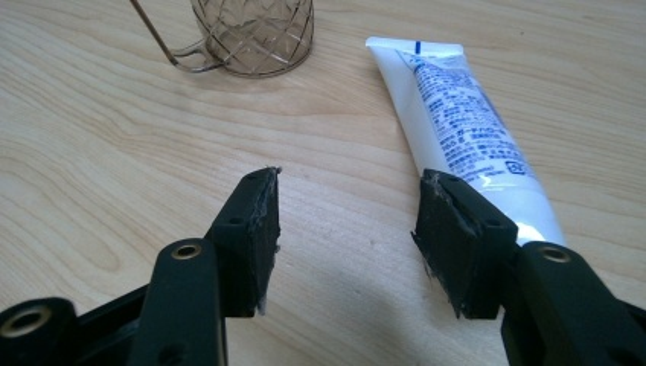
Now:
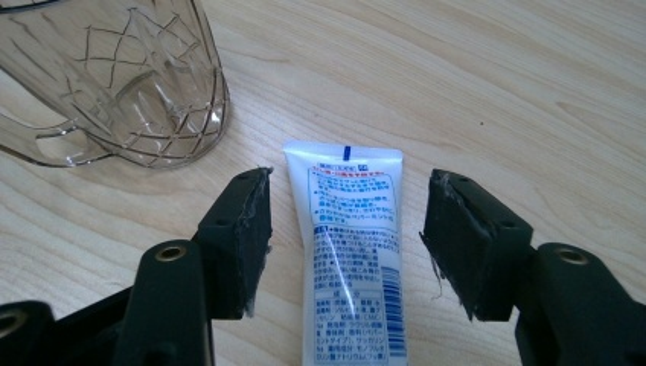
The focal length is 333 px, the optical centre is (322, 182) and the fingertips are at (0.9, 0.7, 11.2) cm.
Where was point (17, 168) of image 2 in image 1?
[146, 84]
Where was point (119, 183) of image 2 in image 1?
[229, 88]
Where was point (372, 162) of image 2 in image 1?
[439, 54]
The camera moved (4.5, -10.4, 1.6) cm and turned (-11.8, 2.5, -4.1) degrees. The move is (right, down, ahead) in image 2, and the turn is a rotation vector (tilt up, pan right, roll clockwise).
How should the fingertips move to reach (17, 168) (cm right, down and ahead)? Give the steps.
Same point in image 1: (146, 84)
Lens distortion: small
Without the rotation = (146, 84) rotated by (11.8, -2.5, 4.1) degrees = (120, -15)
Parallax in y = -15 - 168 = -183 px
Pixels from centre = -15 - 182 = -197 px
Depth = (focal length × move down - pixels from centre × move ahead) / parallax = (333 × (-10.4) - (-197) × 1.6) / (-183) = (-3463.2 - (-315.2)) / (-183) = -3148 / (-183) = 17.2 cm
Right of the camera = (x - centre x) × depth / focal length = (17 - 322) × 17.2 / 333 = -15.8 cm
Down from the camera = (y - centre y) × depth / focal length = (168 - 182) × 17.2 / 333 = -0.7 cm
Offset = (right, down, depth) - fingertips = (-15.8, -0.7, 17.2) - (0.9, 0.7, 11.2) = (-16.7, -1.4, 6.0) cm
Between the fingers? no
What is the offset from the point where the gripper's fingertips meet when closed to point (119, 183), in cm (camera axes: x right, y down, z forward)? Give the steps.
Same point in image 1: (229, 88)
Lens distortion: small
Without the rotation = (229, 88) rotated by (11.8, -2.5, 4.1) degrees = (214, -2)
Parallax in y = -2 - 183 = -185 px
Pixels from centre = -2 - 182 = -184 px
Depth = (focal length × move down - pixels from centre × move ahead) / parallax = (333 × (-10.4) - (-184) × 1.6) / (-185) = (-3463.2 - (-294.4)) / (-185) = -3168.8 / (-185) = 17.1 cm
Right of the camera = (x - centre x) × depth / focal length = (119 - 322) × 17.1 / 333 = -10.4 cm
Down from the camera = (y - centre y) × depth / focal length = (183 - 182) × 17.1 / 333 = 0.1 cm
Offset = (right, down, depth) - fingertips = (-10.4, 0.1, 17.1) - (0.9, 0.7, 11.2) = (-11.3, -0.6, 5.9) cm
Between the fingers? no
